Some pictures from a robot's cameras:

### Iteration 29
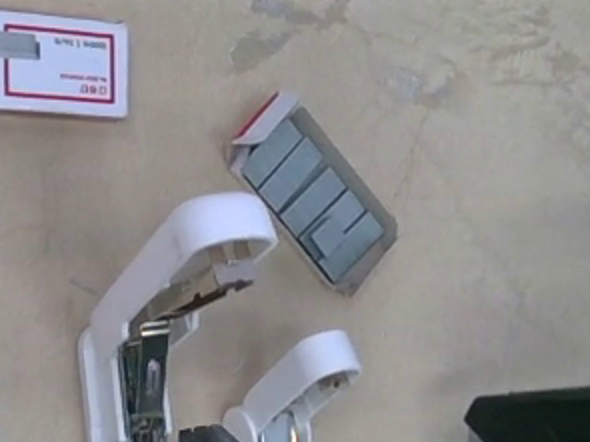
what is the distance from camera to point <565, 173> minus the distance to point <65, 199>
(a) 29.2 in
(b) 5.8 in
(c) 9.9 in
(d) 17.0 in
(b) 5.8 in

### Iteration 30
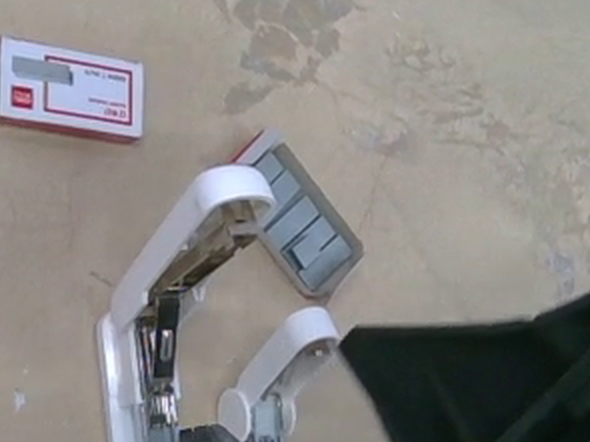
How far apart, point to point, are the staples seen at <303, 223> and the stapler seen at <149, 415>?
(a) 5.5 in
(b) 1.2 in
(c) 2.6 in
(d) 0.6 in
(a) 5.5 in

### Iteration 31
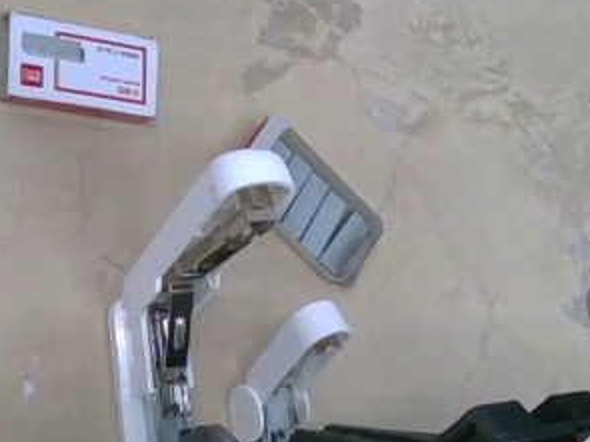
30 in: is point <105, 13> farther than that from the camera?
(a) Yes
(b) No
(b) No
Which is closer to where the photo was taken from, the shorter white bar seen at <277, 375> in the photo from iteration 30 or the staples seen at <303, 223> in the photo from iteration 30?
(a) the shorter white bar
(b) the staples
(a) the shorter white bar

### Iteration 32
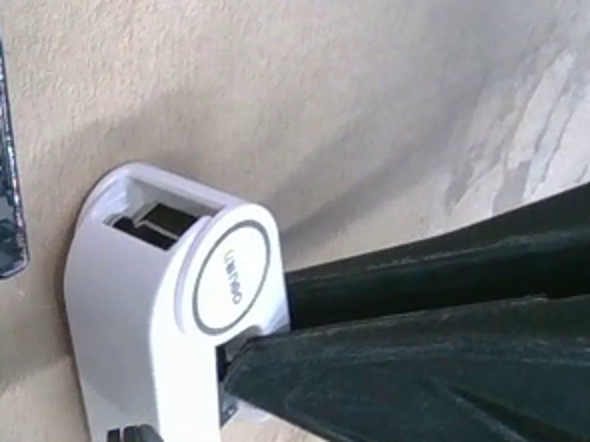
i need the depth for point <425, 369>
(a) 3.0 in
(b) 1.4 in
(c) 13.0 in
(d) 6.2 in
(d) 6.2 in
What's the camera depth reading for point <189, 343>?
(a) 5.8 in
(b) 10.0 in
(a) 5.8 in
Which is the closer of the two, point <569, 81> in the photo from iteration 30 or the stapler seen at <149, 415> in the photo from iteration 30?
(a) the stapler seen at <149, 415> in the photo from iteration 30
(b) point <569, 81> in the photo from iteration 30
(a) the stapler seen at <149, 415> in the photo from iteration 30
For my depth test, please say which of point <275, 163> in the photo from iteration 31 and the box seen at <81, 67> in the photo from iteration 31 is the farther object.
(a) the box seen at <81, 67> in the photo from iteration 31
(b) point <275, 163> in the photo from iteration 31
(a) the box seen at <81, 67> in the photo from iteration 31
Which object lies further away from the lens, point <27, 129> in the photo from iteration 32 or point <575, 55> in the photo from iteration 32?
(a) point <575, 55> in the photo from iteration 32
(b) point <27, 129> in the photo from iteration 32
(a) point <575, 55> in the photo from iteration 32
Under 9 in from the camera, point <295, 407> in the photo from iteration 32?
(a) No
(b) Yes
(b) Yes
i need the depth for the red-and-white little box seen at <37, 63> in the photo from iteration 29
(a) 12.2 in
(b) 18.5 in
(a) 12.2 in
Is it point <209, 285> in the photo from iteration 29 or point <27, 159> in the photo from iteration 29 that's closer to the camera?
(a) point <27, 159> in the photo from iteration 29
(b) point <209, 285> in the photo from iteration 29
(b) point <209, 285> in the photo from iteration 29
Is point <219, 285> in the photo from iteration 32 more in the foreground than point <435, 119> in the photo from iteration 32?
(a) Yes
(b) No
(a) Yes
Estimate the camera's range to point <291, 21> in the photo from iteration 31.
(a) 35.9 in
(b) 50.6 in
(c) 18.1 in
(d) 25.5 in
(c) 18.1 in
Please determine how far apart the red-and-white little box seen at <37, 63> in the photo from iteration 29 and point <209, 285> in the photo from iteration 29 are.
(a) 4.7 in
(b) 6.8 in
(a) 4.7 in
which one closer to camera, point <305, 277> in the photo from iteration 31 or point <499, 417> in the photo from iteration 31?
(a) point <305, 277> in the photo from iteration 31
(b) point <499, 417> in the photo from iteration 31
(b) point <499, 417> in the photo from iteration 31
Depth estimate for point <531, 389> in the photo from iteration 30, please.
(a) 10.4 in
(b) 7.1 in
(a) 10.4 in
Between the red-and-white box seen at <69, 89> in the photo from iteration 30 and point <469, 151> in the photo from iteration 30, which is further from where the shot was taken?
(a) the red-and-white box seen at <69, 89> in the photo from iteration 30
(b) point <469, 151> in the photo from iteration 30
(b) point <469, 151> in the photo from iteration 30
